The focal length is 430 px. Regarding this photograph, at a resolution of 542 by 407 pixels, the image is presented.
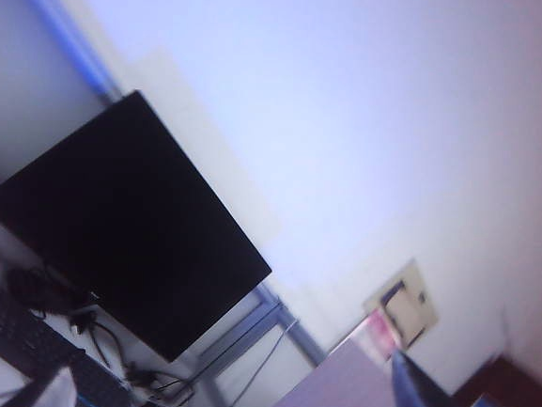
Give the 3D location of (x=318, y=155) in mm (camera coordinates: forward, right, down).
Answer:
(1156, 130, -131)

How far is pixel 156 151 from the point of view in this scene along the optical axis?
80.7 centimetres

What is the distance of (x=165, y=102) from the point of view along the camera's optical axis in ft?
2.992

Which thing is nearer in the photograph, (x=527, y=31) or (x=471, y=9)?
(x=471, y=9)

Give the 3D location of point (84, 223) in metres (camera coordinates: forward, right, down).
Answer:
(0.795, -0.347, 0.037)

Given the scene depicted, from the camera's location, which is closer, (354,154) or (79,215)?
(79,215)

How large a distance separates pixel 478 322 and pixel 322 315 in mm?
906

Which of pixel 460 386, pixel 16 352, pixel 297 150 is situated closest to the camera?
pixel 16 352

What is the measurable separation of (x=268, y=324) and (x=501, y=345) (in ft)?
4.738

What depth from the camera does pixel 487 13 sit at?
4.148 feet

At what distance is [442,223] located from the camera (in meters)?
1.528

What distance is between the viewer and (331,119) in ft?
3.712

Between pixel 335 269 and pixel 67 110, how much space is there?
89.2cm

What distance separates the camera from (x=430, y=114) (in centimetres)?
130.3

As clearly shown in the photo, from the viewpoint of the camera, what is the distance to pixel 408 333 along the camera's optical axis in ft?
5.455

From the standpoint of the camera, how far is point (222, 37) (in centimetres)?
91.7

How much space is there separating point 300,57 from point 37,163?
62.2 centimetres

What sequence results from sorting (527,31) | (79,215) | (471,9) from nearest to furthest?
(79,215)
(471,9)
(527,31)

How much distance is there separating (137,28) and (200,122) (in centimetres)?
22.9

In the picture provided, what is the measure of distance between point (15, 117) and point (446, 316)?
1652 millimetres

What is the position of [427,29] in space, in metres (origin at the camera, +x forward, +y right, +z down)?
(1.180, 0.434, -0.482)

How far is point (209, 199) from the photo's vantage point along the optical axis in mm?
894

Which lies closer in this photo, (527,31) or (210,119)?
(210,119)
